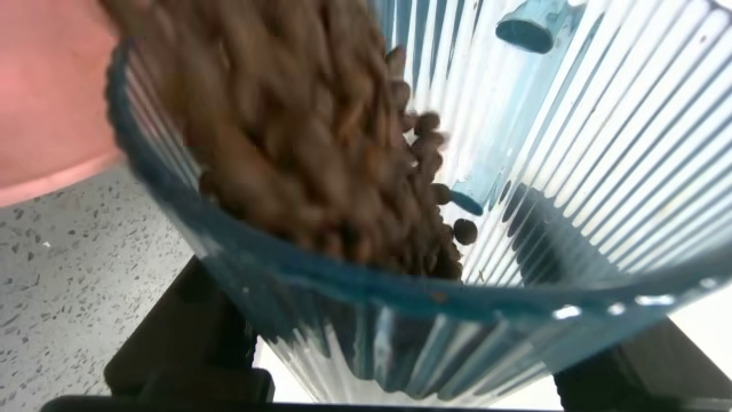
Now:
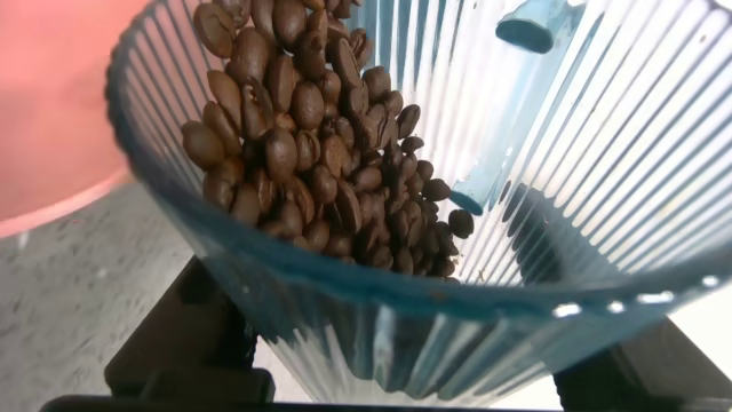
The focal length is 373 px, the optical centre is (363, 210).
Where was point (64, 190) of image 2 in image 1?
[45, 164]
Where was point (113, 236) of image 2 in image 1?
[68, 204]
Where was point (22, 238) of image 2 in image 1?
out of view
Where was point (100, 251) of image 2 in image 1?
[48, 219]
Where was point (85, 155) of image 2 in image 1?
[73, 121]
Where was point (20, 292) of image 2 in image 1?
out of view
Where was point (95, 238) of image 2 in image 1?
[46, 204]
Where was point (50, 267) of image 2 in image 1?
out of view
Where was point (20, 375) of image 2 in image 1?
out of view
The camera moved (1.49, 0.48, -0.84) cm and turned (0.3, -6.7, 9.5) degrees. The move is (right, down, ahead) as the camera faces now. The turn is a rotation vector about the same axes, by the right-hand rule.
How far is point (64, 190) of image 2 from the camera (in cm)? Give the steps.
Match in image 1: (45, 164)
Lens distortion: small
Corrected for the turn = (45, 164) rotated by (-0.3, 6.7, -9.5) degrees = (111, 215)
Shift in x = 111 - 64 = 47 px
Pixels from centre = 111 - 363 = -252 px
Depth = (focal length * move right - pixels from centre * move ahead) / shift = (373 * 1.49 - (-252) * (-0.84)) / 47 = (555.77 - 211.68) / 47 = 344.09 / 47 = 7.3 cm
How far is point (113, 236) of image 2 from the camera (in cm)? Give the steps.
Match in image 1: (68, 204)
Lens distortion: small
Corrected for the turn = (68, 204) rotated by (-0.3, 6.7, -9.5) degrees = (136, 248)
Shift in x = 136 - 113 = 23 px
Pixels from centre = 136 - 363 = -227 px
Depth = (focal length * move right - pixels from centre * move ahead) / shift = (373 * 1.49 - (-227) * (-0.84)) / 23 = (555.77 - 190.68) / 23 = 365.09 / 23 = 15.9 cm
